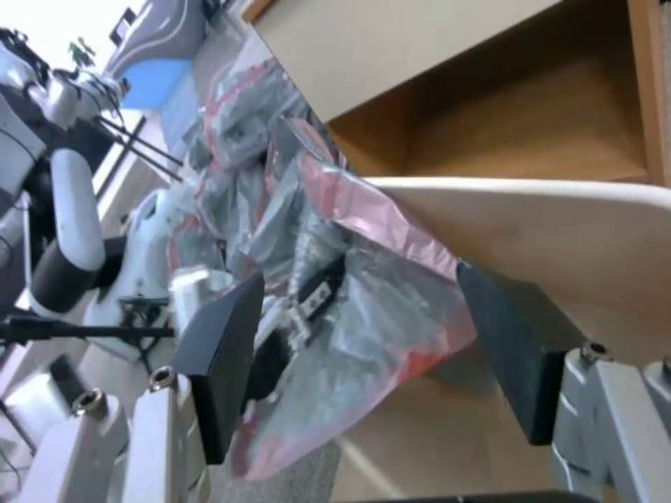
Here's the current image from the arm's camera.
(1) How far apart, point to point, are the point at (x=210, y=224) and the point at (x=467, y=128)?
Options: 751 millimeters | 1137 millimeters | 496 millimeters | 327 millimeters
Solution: 751 millimeters
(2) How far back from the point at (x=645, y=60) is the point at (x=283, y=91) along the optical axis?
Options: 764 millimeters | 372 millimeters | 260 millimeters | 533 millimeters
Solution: 764 millimeters
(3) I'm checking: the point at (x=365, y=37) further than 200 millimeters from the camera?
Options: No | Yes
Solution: Yes
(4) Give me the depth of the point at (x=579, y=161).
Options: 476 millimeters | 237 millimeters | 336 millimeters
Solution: 476 millimeters
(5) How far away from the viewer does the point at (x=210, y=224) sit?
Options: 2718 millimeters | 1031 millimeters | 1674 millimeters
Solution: 1031 millimeters
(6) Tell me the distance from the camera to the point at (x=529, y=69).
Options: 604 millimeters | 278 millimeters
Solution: 604 millimeters
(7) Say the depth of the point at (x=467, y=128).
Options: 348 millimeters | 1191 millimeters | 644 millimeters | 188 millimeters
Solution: 644 millimeters
